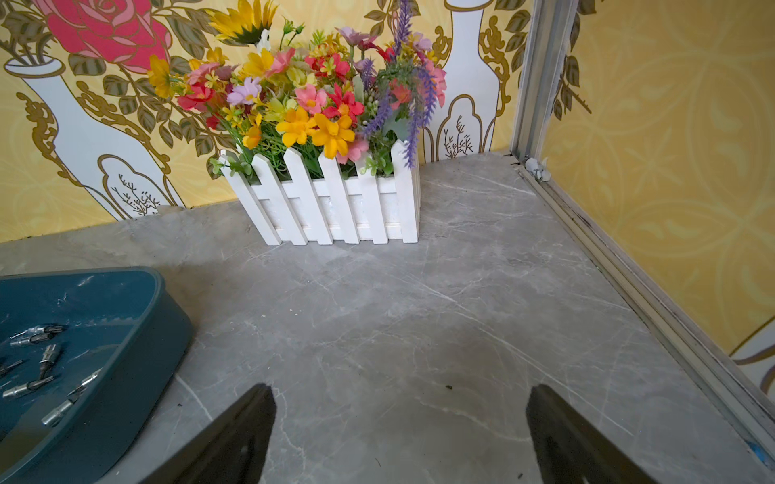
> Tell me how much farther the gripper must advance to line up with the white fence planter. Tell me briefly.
23cm forward.
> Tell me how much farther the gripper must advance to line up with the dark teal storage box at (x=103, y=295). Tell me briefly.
17cm forward.
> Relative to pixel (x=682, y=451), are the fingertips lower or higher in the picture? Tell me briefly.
In the picture, the fingertips appear higher than pixel (x=682, y=451).
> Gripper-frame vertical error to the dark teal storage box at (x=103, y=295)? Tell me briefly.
Go 9cm down.
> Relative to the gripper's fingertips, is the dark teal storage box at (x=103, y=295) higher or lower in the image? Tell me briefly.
In the image, the dark teal storage box at (x=103, y=295) appears higher than the gripper's fingertips.
